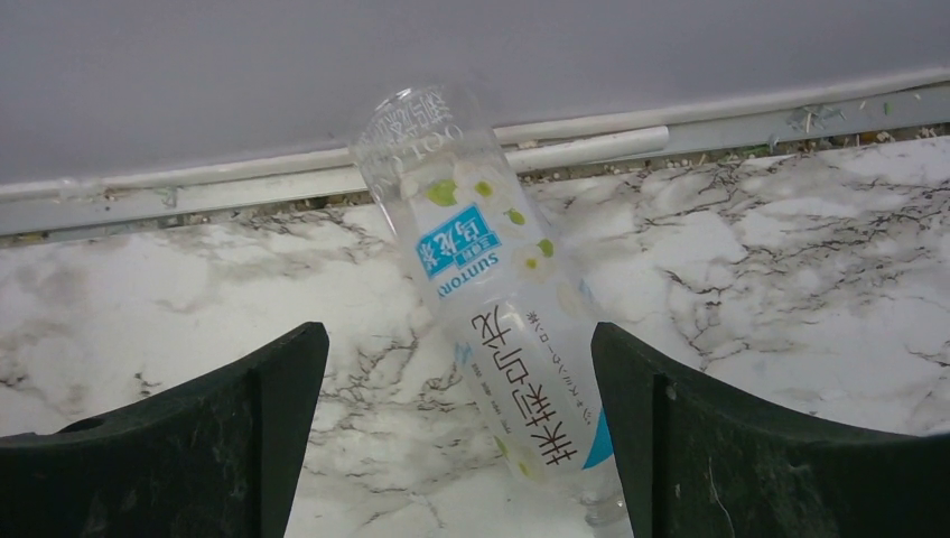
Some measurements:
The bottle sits 18 cm from the camera.
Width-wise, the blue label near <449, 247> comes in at 2 cm.
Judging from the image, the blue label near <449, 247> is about 3 cm long.
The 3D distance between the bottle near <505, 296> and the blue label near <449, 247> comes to 3 cm.
